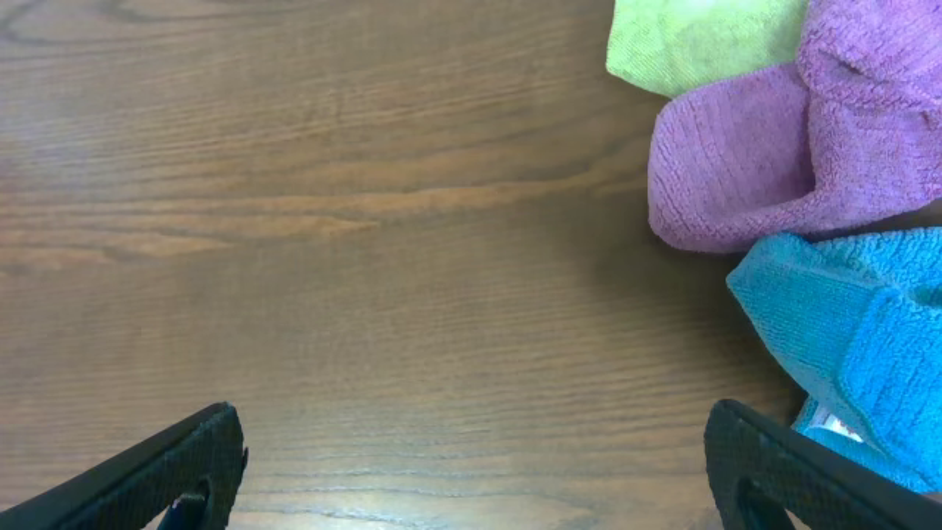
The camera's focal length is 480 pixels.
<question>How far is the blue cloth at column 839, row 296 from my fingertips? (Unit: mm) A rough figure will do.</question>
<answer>The gap is 185 mm.</answer>
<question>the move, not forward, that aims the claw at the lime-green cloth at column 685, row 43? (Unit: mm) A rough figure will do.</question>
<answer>Shift it 132 mm right and 73 mm up.</answer>
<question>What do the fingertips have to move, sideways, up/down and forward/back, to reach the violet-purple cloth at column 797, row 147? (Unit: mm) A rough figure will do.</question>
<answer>Should be 183 mm right, 20 mm up and 196 mm forward.</answer>
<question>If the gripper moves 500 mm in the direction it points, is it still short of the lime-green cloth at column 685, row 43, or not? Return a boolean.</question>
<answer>false</answer>
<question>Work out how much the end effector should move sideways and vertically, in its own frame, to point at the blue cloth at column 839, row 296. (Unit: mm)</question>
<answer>The alignment correction needed for the blue cloth at column 839, row 296 in the gripper's own frame is 153 mm right and 23 mm down.</answer>
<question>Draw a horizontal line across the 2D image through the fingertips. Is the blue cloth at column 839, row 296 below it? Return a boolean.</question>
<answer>False.</answer>
